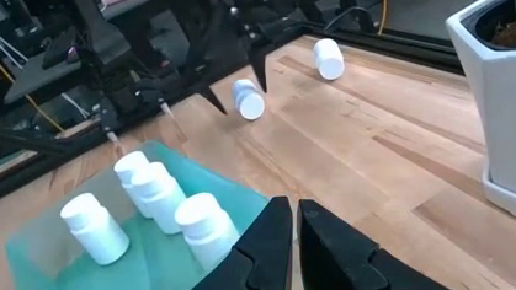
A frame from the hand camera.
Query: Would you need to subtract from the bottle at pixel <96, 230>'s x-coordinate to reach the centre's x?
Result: No
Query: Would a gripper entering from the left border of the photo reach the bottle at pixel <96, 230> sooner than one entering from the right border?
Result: Yes
